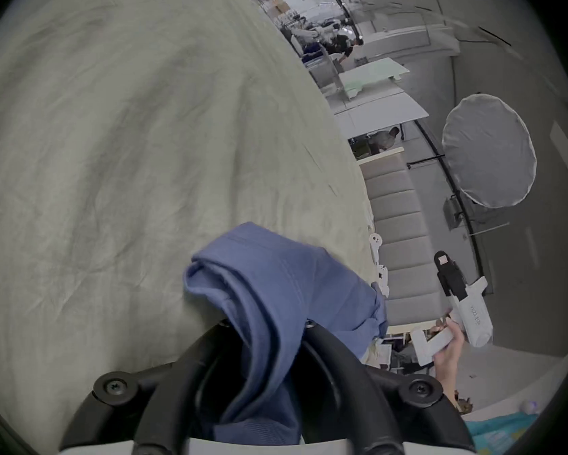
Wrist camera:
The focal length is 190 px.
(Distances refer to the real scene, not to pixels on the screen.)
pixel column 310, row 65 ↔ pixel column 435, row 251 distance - 424.5 cm
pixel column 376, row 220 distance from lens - 111.8 cm
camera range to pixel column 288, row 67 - 41.9 cm
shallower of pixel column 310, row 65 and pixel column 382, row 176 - Pixel column 382, row 176
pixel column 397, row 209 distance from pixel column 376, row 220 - 14.9 cm
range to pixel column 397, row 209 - 106.5 cm
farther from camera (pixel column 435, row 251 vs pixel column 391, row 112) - Pixel column 391, row 112
